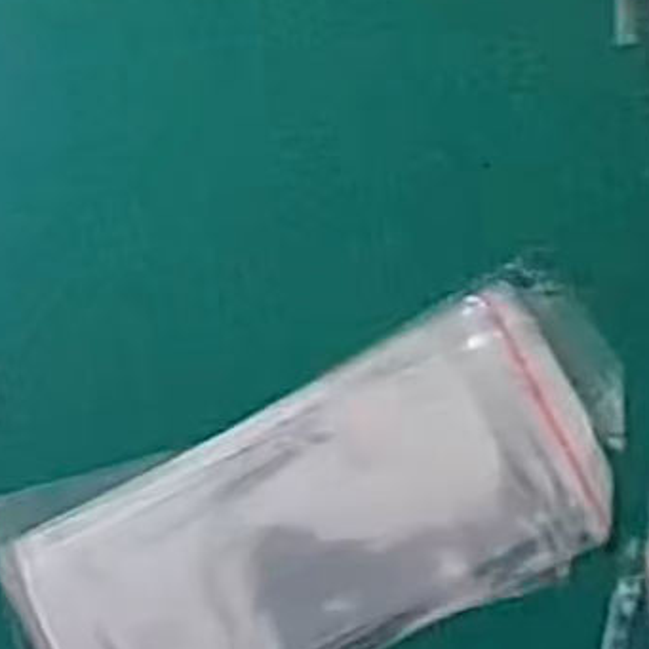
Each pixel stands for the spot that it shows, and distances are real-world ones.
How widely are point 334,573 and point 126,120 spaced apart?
172 millimetres

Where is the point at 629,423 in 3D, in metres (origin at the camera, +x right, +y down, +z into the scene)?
(0.094, 0.031, 0.404)

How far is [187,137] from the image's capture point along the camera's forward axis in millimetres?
448

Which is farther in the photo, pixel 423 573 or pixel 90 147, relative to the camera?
pixel 90 147

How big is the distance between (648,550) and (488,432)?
2.35 inches

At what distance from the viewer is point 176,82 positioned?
0.450 m

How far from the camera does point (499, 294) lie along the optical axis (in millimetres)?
412

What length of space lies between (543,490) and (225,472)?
0.097 m

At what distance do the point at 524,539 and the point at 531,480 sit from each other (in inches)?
0.71

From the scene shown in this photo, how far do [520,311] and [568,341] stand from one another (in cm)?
1.8

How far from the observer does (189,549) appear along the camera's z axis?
0.392 m

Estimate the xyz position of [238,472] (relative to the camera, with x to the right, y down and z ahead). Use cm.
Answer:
(-2.7, 4.6, 39.9)

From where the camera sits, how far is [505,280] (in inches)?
16.40

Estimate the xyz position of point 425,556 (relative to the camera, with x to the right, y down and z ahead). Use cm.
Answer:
(3.1, 7.1, 39.4)

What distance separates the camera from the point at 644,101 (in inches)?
16.85

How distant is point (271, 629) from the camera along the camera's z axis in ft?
1.280

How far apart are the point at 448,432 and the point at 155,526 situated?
9.5cm

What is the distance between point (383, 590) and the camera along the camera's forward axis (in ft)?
1.290

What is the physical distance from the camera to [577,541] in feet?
1.289
